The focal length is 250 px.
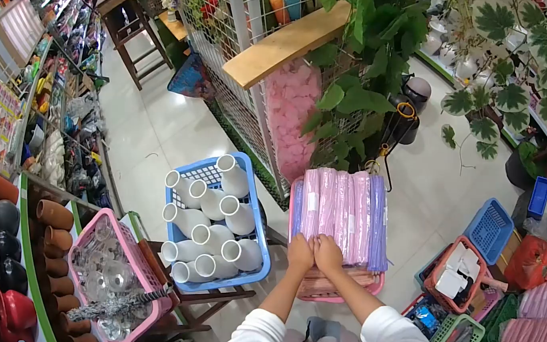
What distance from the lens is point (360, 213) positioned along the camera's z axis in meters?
0.73

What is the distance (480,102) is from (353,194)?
0.48 metres

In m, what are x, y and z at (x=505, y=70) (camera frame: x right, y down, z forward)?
(0.510, -0.246, 0.329)

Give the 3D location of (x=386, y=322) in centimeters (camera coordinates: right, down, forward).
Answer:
(19.4, 27.1, 34.1)

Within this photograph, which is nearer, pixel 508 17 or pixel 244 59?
pixel 508 17

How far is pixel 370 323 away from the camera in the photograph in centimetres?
36.1

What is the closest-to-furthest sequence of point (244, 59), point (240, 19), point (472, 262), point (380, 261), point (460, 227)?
point (240, 19), point (244, 59), point (380, 261), point (472, 262), point (460, 227)

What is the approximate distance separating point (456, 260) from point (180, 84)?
1841 mm

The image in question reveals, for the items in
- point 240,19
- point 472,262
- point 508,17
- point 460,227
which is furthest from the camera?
point 460,227

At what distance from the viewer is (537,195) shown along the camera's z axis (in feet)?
3.20

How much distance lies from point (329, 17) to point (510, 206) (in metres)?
2.05

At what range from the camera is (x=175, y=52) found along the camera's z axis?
1.76 metres

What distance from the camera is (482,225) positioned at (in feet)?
3.79

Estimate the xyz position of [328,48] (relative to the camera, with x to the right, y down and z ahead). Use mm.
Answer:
(119, -285, 505)

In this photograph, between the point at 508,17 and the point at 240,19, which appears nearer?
the point at 508,17

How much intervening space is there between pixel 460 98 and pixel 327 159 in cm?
60.0

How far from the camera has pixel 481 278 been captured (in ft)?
3.10

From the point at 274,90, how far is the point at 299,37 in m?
0.16

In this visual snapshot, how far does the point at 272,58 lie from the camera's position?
17.86 inches

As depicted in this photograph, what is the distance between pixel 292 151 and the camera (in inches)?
30.61

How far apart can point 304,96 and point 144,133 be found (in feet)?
6.00

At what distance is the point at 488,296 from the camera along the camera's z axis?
0.99m
